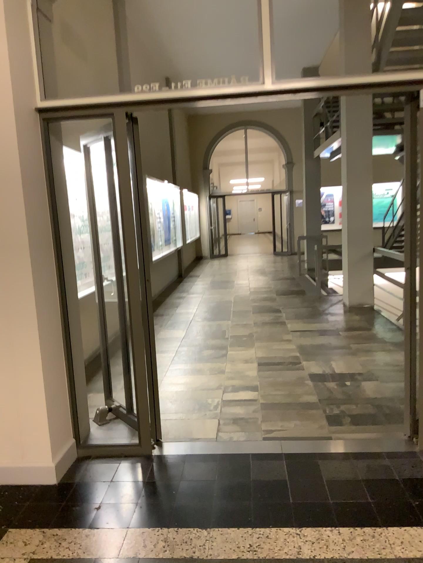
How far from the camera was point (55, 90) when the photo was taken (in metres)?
2.75

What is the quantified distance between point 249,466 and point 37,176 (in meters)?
2.07

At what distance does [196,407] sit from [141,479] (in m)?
1.04

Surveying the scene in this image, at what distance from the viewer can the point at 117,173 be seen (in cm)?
272

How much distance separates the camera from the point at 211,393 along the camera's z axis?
3914 millimetres

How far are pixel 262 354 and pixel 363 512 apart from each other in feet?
8.50

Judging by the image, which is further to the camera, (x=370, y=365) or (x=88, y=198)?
(x=370, y=365)

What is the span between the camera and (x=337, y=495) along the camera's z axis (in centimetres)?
242

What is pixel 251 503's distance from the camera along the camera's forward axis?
2.39 m

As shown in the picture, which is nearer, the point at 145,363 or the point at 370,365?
the point at 145,363

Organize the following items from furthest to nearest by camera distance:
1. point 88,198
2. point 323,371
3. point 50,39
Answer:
point 323,371, point 88,198, point 50,39

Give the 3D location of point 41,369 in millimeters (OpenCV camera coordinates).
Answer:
(-944, 528, 2621)

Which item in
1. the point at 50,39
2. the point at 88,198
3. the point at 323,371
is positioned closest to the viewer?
the point at 50,39

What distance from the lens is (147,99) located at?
2.63 meters

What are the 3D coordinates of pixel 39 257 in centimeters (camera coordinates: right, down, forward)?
(-97, -10, 266)

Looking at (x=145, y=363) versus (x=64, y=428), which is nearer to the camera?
(x=64, y=428)

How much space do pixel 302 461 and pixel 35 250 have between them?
6.43 feet

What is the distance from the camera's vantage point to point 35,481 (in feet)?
8.75

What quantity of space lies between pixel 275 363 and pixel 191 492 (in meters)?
2.19

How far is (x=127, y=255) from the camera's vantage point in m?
2.87

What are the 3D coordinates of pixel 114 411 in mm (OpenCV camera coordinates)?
(-721, 1022, 3518)

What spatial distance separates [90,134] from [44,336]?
63.4 inches

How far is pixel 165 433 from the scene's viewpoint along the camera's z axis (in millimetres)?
3221
